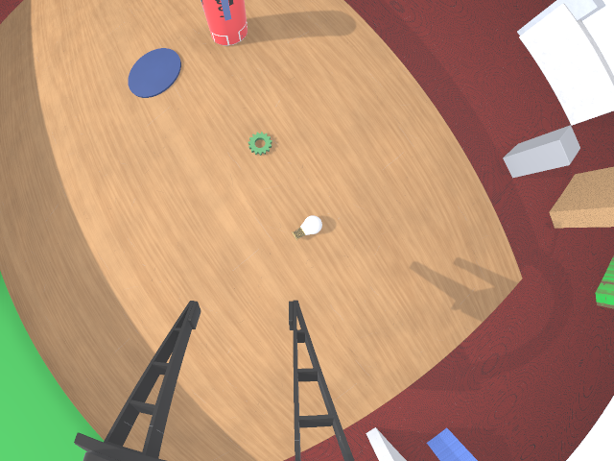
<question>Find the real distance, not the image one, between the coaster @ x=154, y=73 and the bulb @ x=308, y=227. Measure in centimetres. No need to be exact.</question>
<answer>31</answer>
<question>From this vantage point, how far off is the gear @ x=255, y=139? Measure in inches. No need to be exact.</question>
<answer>13</answer>
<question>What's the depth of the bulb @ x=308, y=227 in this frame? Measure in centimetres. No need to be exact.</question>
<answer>31</answer>
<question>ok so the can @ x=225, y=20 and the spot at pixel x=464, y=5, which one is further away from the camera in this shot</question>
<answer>spot at pixel x=464, y=5</answer>
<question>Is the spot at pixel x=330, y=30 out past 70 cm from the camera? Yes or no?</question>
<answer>no</answer>
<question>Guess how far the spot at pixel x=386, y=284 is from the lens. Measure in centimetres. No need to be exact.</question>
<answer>34</answer>
